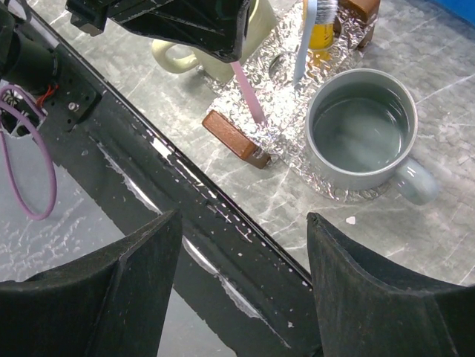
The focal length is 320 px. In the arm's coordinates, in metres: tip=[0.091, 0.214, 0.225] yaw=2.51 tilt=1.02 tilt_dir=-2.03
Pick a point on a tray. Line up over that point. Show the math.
Tray: at (283, 104)
Spot straight below the gripper: (304, 216)
Error right in the image: about -0.009 m
Error up in the image: about 0.105 m
Image right, in the arm's axes = (cos(yaw), sin(yaw)) = (cos(2.51), sin(2.51)) = (-0.807, 0.590)
Image up, in the arm's axes = (-sin(yaw), cos(yaw)) = (-0.590, -0.807)
Move = error right * image right + error up * image up = -0.009 * (-0.807, 0.590) + 0.105 * (-0.590, -0.807) = (-0.055, -0.090) m
Target = tip + move = (0.091, 0.214) + (-0.055, -0.090) = (0.036, 0.124) m
Length of the move = sqrt((-0.055)^2 + (-0.090)^2) = 0.105 m
Lined up to begin with (within 0.02 m)? 0.105 >= 0.02, so no
